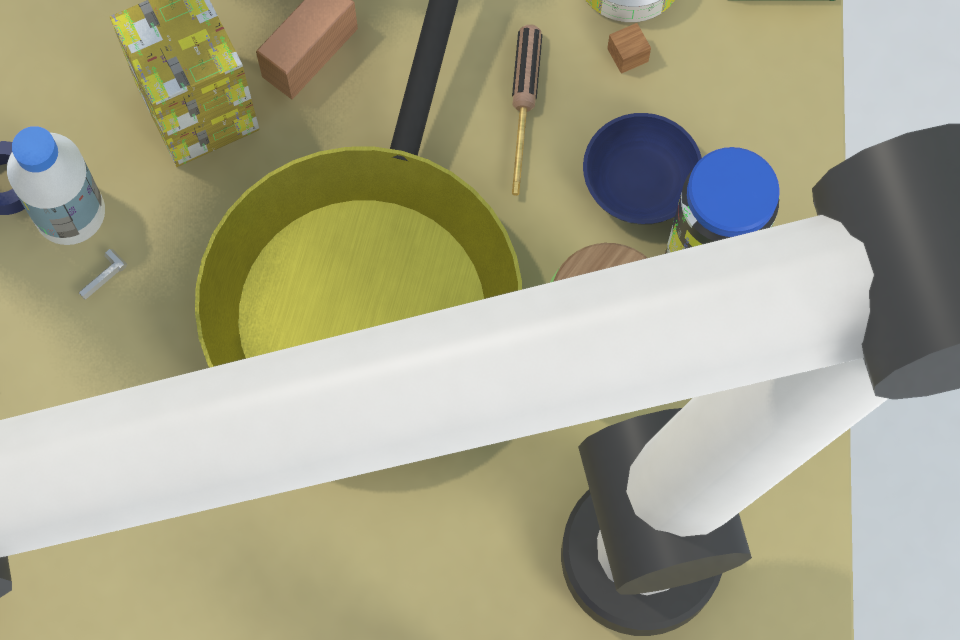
Please report the distance between the lens and the hex key located at [105, 275]. Use a full sentence. Answer: In this image, the depth of the hex key located at [105, 275] is roughly 141 cm.
Estimate how far from the lens the box located at [186, 75] is. Use a full sentence. Answer: The scene depth at the box located at [186, 75] is 134 cm.
Can you tell how far the block located at [306, 43] is from the camera? Use a full sentence. Answer: The block located at [306, 43] sits 142 cm from the camera.
What is the true 3D distance from the bowl located at [639, 167] to the block located at [306, 43]? Use a full sentence. Answer: In the real scene, the bowl located at [639, 167] and the block located at [306, 43] are separated by 27 cm, point to point.
The point at [114, 458] vs the bowl located at [639, 167], which is nearer the lens? Use a full sentence. Answer: Checking the point at [114, 458] against the bowl located at [639, 167], the one with less depth is the point at [114, 458].
I want to know how far the point at [649, 366] is from the camera. Use a full sentence. Answer: The point at [649, 366] has a depth from the camera of 82 cm.
